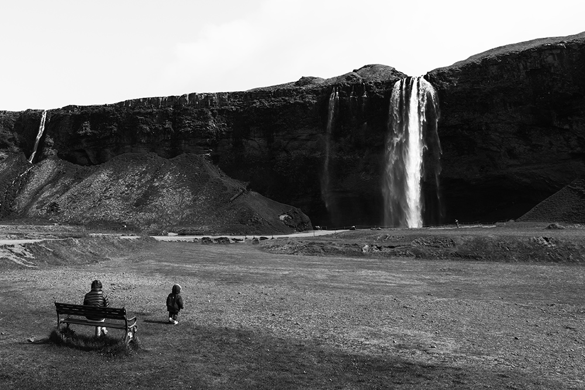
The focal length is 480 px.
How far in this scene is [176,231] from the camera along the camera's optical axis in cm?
5706

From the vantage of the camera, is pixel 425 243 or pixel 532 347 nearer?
pixel 532 347

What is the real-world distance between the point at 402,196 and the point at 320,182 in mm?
13052

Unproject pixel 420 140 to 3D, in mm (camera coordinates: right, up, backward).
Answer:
(17255, 7311, -64438)

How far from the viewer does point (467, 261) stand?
3030cm

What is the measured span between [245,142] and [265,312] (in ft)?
207

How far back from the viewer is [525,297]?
58.7 ft

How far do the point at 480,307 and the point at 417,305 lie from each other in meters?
2.06

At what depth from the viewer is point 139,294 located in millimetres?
17422

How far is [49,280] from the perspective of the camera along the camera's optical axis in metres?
19.6

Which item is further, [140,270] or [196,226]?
[196,226]

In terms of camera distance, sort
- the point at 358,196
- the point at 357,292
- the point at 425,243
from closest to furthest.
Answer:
1. the point at 357,292
2. the point at 425,243
3. the point at 358,196

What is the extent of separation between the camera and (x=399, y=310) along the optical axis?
50.0 feet

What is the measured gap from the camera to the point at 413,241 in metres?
34.6

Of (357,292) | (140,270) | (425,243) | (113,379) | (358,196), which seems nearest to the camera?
(113,379)

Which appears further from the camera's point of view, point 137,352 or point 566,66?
point 566,66

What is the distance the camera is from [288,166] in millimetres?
73812

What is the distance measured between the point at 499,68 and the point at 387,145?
1719cm

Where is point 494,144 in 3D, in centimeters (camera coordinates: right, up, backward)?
(2681, 669, -6378)

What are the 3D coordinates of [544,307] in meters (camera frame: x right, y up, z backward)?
(8.41, -3.76, -15.97)

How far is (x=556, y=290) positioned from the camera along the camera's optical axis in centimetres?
1952

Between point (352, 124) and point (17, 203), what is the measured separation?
5219cm

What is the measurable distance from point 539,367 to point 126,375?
8231mm
